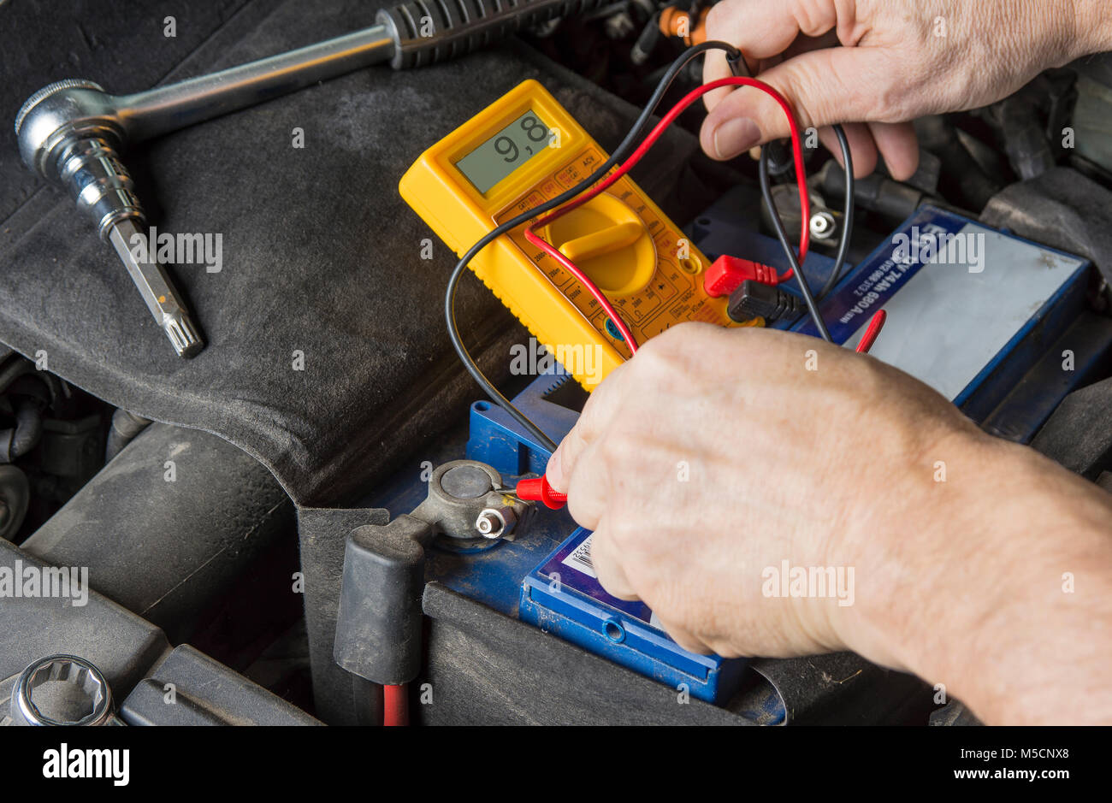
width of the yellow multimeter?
6.6 centimetres.

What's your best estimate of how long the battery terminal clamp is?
8.3 centimetres.

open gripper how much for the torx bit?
1.2 centimetres.

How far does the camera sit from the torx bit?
54.4 centimetres.

